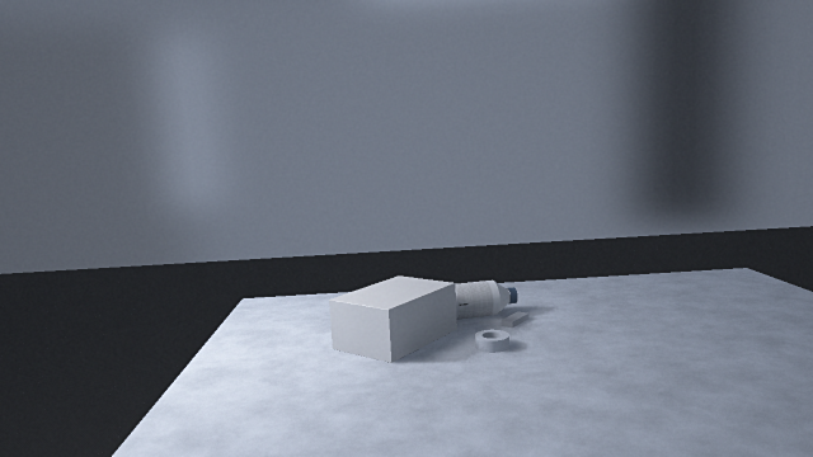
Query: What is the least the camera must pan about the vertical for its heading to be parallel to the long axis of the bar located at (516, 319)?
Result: approx. 39 degrees
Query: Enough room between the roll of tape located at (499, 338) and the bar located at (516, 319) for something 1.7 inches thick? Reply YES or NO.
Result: YES
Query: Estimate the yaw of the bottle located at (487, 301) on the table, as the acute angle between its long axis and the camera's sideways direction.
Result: approx. 13 degrees
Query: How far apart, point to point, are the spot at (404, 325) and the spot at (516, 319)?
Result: approx. 9.2 inches
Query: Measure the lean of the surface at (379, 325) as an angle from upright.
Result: approx. 0 degrees
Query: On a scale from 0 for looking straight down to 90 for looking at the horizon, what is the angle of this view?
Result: approx. 81 degrees
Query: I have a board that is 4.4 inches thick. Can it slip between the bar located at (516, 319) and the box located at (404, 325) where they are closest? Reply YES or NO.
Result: NO
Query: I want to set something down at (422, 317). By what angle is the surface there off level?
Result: approx. 90 degrees
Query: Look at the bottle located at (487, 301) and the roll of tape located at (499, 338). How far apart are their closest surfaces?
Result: approx. 4.1 inches
